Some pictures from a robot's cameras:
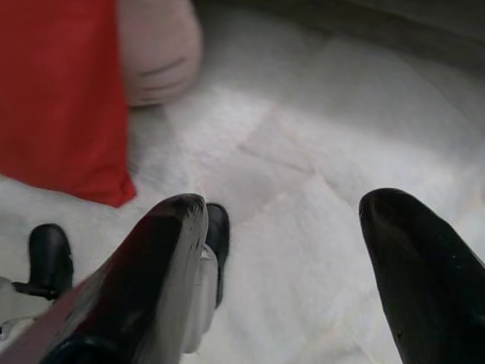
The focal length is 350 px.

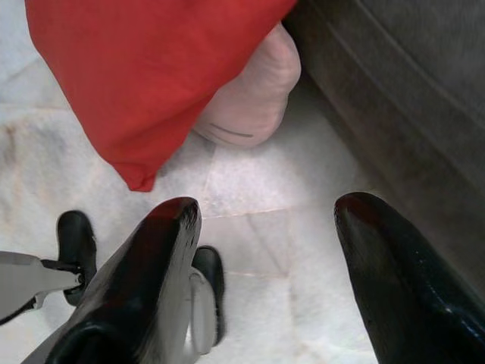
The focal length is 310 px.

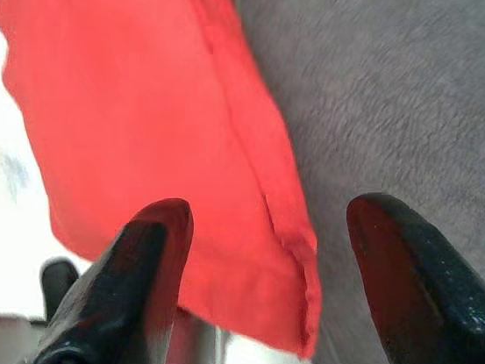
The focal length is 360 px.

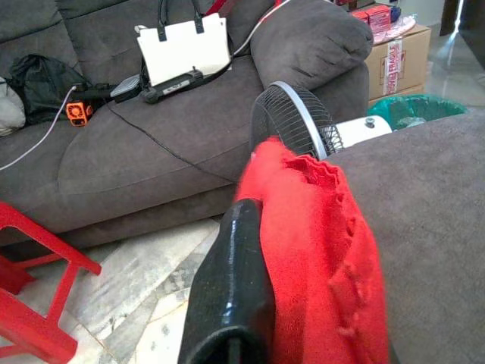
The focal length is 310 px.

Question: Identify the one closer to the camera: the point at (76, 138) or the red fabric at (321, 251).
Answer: the red fabric at (321, 251)

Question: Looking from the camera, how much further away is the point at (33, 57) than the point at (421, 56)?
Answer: 16.6 cm

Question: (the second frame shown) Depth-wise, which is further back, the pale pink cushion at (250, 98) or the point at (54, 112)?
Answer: the point at (54, 112)

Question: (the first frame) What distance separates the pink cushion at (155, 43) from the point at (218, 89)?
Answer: 19.7 cm

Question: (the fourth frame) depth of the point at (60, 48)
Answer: 115.8 cm

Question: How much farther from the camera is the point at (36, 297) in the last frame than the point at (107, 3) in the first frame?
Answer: 73.2 cm

